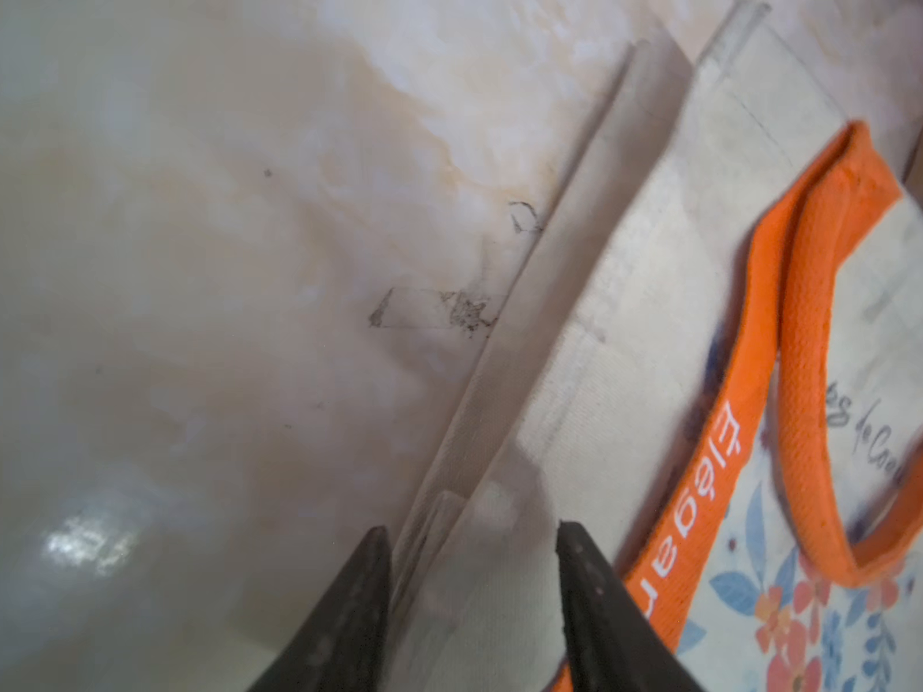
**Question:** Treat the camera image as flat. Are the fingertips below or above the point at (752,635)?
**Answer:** Above

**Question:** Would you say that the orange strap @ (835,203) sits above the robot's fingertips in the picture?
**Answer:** Yes

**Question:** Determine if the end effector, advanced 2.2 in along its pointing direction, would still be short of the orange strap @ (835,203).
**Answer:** Yes

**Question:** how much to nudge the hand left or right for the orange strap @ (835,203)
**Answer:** 5.5 in to the right

